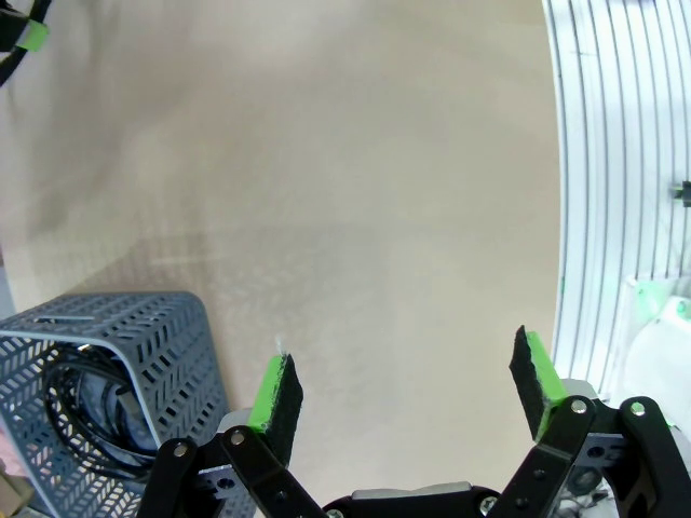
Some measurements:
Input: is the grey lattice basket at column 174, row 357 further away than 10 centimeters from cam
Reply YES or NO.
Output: YES
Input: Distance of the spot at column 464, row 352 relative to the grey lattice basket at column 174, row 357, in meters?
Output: 0.235 meters
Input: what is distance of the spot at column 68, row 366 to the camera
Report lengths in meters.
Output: 0.302 meters
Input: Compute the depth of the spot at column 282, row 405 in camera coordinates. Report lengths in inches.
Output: 4.5 inches
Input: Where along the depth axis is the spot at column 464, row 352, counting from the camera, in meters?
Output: 0.319 meters
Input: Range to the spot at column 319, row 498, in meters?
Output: 0.377 meters
